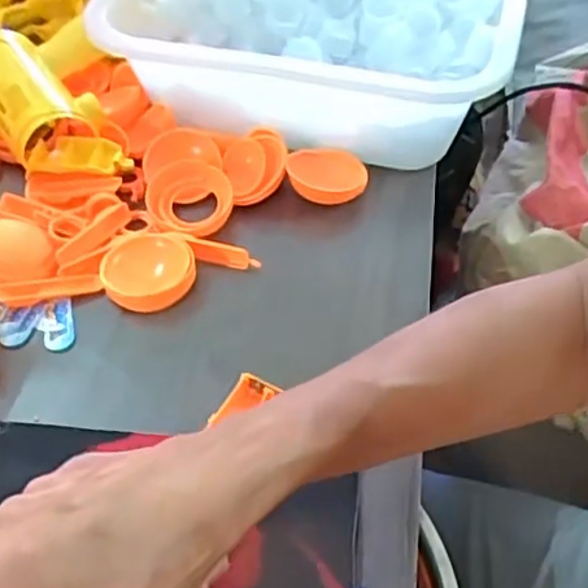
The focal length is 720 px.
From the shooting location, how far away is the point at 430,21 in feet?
1.877

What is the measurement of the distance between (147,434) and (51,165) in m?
0.226

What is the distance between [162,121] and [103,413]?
0.795ft

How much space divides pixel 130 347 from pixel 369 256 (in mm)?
183

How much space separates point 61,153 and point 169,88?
0.087 metres

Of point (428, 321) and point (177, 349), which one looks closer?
point (428, 321)

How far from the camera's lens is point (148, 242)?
48.4 centimetres

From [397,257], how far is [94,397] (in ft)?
0.782

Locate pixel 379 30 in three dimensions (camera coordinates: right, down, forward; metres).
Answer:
(0.067, -0.199, 0.581)

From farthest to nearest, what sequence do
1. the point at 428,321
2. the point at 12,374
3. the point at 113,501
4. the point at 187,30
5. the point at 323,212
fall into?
the point at 187,30, the point at 323,212, the point at 12,374, the point at 428,321, the point at 113,501

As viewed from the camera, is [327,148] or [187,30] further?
[187,30]

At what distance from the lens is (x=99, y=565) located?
227mm

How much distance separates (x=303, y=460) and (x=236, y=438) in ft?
0.078

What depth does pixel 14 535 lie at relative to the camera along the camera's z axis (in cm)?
23.7

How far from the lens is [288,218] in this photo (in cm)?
52.4

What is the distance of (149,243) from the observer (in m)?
0.484

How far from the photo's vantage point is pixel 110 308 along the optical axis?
460 mm

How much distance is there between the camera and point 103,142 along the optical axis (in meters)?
0.541

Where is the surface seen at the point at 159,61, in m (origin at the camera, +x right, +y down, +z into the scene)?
(-0.087, -0.149, 0.506)

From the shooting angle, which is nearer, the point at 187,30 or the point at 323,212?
the point at 323,212

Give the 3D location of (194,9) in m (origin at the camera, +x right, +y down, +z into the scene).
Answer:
(-0.076, -0.216, 0.601)

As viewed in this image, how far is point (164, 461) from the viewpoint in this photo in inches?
9.54

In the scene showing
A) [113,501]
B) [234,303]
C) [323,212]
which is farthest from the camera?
[323,212]
